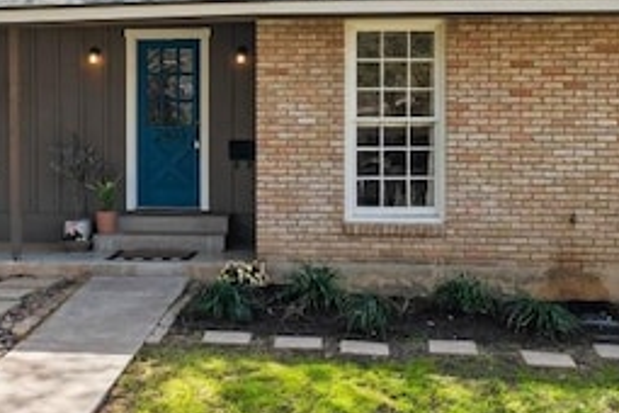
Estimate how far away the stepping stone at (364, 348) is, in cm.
745.3
